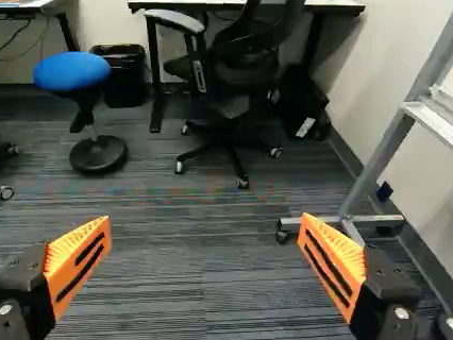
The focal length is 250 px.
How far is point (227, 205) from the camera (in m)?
1.29
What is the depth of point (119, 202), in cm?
129.8
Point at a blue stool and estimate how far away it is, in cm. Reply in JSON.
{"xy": [74, 75], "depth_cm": 107.8}
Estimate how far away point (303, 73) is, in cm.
184.4
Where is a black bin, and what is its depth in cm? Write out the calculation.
Location: (123, 88)
Edges: (117, 44), (121, 106)
Apparent size = √((121 − 117)² + (106 − 44)²) = 62 px
True size ≈ 44.8 cm
Distance = focal length × true size ÷ apparent size = 250 × 44.8 ÷ 62 = 180.6 cm
